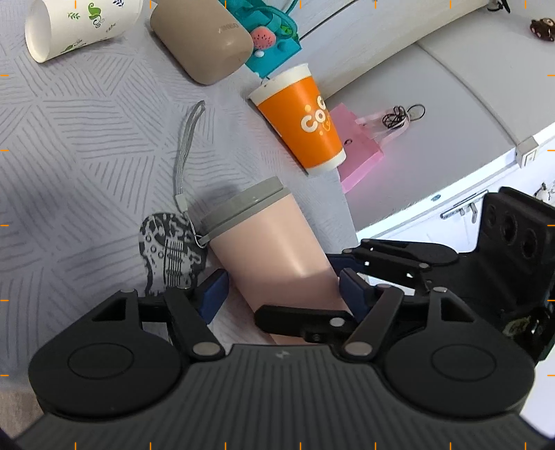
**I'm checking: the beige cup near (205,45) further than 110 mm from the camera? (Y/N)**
Y

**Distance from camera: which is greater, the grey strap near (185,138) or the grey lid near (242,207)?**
Looks like the grey strap.

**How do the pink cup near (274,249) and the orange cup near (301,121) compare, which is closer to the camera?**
The pink cup is nearer.

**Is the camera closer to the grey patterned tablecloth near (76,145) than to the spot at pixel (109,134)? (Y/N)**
Y

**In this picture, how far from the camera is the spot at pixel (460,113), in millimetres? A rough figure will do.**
It's 711 mm away.

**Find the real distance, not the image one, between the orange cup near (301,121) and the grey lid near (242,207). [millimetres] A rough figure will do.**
The distance is about 196 mm.

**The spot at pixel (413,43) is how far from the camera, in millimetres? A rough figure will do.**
It's roughly 871 mm from the lens.

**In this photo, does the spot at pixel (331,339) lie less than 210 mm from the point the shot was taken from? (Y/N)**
Y

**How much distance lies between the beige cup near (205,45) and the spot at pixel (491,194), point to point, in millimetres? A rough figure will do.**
Best guess: 273 mm.

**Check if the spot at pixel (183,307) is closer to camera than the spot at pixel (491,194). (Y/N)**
Y

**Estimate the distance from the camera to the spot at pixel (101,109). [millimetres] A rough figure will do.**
The spot at pixel (101,109) sits about 137 mm away.

